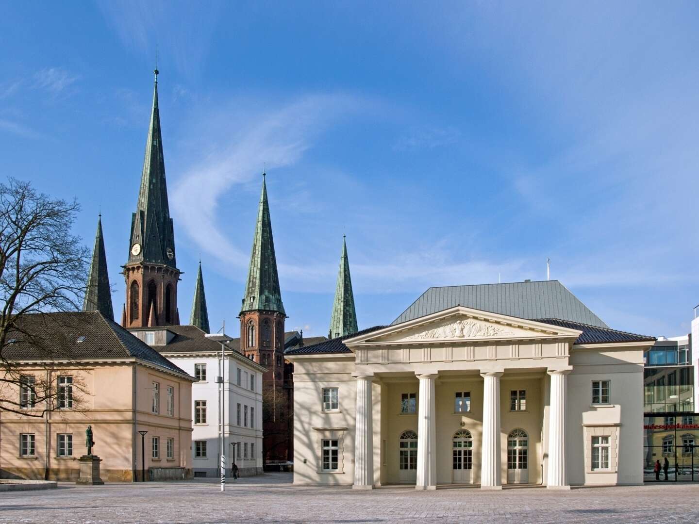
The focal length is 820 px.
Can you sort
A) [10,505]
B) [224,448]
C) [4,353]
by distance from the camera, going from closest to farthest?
[10,505], [4,353], [224,448]

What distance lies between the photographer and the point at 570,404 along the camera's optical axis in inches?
1785

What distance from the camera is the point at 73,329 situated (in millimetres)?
50156

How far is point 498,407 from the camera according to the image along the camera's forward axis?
43.4 meters

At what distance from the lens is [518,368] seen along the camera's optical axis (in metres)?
43.4

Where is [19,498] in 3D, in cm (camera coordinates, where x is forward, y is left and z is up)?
(2756, 1110, -795)

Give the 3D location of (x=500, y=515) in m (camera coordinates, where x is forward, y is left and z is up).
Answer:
(21.45, -3.94, -6.65)

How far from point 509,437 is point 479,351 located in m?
7.05

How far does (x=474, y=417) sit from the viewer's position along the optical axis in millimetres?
48219

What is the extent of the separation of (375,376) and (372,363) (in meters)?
1.69

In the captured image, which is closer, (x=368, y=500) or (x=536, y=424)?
(x=368, y=500)

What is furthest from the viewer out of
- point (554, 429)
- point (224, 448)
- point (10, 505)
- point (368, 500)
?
point (224, 448)

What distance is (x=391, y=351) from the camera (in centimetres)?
4506

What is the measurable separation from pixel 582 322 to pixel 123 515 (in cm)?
4000

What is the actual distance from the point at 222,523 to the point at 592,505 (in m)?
13.4

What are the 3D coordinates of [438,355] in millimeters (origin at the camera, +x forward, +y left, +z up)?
(44438, -4800, -5090)

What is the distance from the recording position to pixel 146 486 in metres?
40.8

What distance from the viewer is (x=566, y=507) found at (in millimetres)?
25500

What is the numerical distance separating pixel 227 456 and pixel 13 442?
24538 mm

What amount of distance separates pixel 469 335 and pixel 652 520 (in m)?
25.0

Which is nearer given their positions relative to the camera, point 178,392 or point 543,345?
point 543,345

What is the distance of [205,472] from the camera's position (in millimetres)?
70062

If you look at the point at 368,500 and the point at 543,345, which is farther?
the point at 543,345
